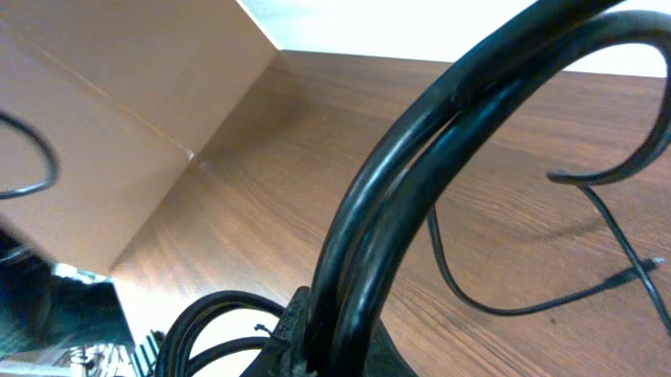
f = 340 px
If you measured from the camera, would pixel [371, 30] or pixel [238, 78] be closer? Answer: pixel [371, 30]
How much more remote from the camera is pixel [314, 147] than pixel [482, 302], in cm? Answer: 31.6
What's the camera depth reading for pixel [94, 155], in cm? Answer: 82.8
